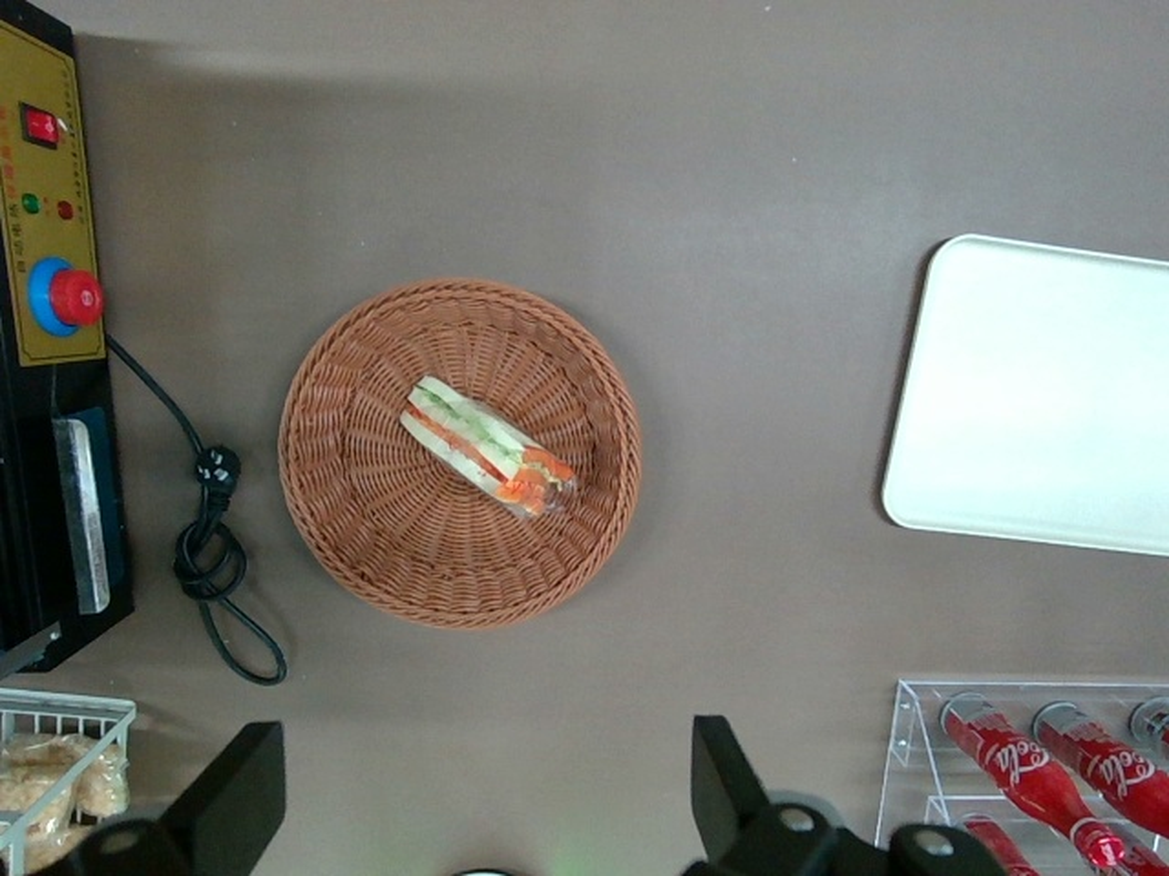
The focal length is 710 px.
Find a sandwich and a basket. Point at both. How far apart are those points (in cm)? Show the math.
Sandwich: at (488, 448), depth ≈ 55.7 cm
Basket: at (366, 528), depth ≈ 59.9 cm
Offset across the image ≈ 12.9 cm
Depth offset = 59.9 − 55.7 = 4.2 cm
Total distance = √(offset across the image² + depth offset²) = √(12.9² + 4.2²) = 13.6 cm
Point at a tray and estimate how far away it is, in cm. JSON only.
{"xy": [1040, 391], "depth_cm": 62.3}
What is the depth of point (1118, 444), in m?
0.635
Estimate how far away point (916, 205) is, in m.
0.594
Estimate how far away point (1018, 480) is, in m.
0.636
